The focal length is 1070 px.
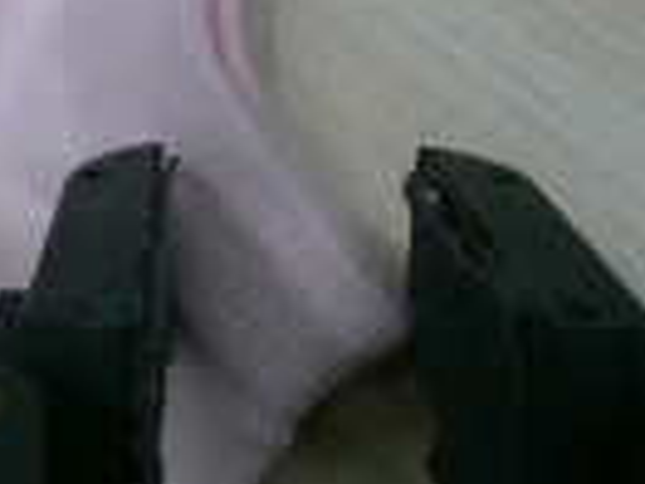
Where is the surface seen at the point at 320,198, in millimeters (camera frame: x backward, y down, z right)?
(-96, -4, 0)

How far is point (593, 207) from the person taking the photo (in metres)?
0.12

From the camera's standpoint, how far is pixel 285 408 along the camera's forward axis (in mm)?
94

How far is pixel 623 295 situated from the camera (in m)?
0.08

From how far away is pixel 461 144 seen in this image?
4.75 inches

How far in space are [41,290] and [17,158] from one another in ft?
0.11

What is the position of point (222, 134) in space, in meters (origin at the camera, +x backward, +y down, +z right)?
(-0.097, -0.010, -0.009)

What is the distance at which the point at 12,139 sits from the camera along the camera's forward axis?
10.2 cm

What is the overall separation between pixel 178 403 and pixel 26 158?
2.8cm

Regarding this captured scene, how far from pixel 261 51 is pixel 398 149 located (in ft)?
0.06

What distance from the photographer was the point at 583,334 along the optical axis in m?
0.07

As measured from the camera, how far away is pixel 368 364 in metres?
0.10

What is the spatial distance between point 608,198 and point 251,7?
4.4 centimetres

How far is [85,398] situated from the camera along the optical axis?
0.07 meters

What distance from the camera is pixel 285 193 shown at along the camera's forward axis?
9.5cm

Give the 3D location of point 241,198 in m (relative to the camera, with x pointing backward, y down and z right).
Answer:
(-0.095, -0.004, -0.007)
